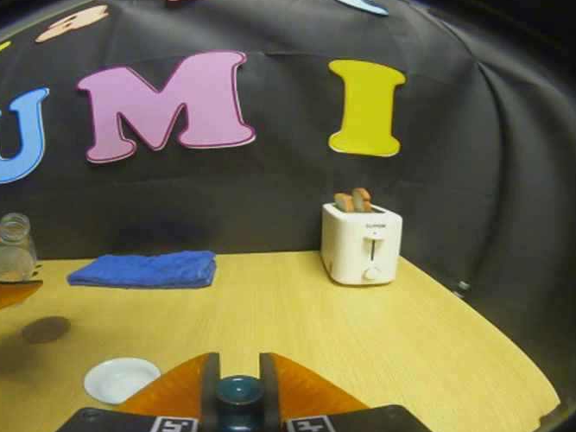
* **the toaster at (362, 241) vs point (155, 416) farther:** The toaster at (362, 241).
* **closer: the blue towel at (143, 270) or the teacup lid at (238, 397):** The teacup lid.
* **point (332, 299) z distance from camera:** 0.468 m.
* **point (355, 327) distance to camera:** 0.379 m.
